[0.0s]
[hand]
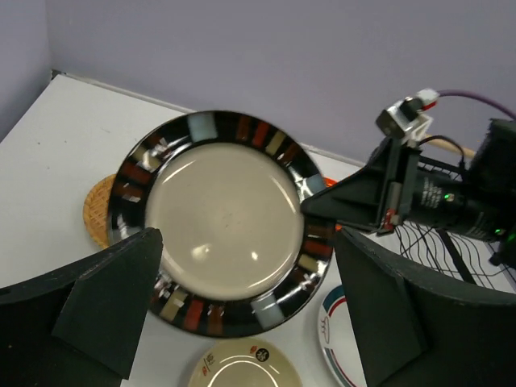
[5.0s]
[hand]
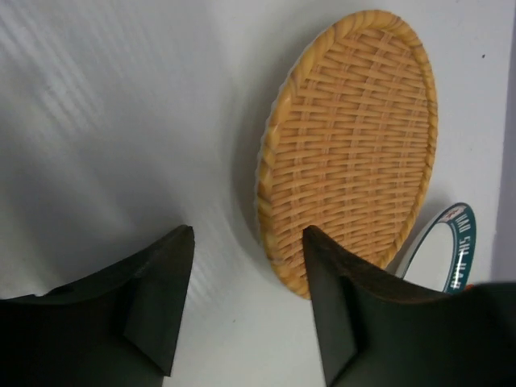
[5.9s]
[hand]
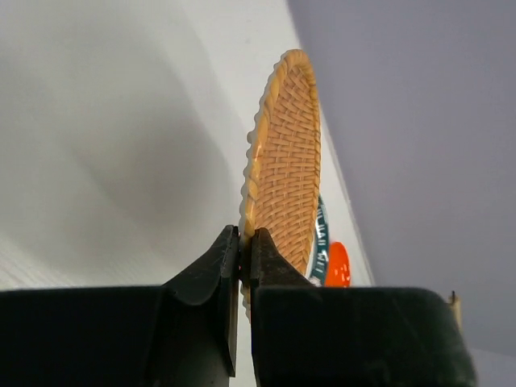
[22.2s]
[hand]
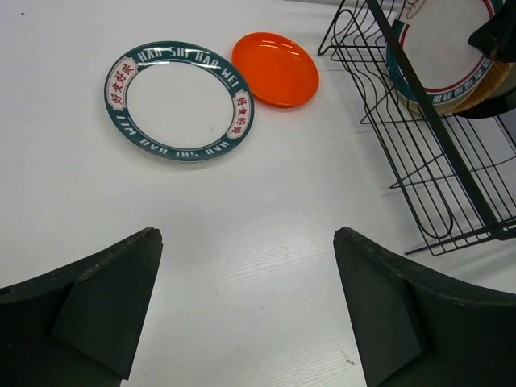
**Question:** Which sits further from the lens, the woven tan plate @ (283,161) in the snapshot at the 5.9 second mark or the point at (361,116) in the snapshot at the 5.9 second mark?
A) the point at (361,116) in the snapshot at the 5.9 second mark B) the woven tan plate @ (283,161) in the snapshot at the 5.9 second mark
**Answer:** A)

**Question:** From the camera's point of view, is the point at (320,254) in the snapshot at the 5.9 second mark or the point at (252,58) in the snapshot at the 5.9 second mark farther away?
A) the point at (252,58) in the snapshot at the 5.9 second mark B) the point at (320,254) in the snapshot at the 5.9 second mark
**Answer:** B)

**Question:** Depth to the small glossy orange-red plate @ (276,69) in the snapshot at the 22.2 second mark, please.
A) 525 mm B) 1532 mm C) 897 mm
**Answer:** A)

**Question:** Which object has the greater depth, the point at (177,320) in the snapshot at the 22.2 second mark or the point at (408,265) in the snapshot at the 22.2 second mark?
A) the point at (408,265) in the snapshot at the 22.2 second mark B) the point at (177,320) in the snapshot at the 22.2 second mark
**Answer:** B)

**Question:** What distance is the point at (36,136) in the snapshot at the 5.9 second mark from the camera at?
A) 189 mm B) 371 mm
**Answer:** A)

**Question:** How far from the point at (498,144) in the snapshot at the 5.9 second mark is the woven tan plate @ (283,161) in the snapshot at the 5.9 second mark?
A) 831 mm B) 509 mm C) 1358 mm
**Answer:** B)

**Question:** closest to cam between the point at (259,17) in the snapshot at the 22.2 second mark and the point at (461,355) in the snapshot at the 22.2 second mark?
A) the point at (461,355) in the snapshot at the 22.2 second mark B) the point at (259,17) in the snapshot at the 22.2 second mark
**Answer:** A)

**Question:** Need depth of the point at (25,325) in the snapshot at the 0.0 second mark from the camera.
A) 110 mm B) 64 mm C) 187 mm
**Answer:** B)

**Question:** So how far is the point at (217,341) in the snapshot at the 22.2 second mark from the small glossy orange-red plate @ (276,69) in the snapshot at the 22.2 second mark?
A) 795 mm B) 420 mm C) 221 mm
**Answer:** B)

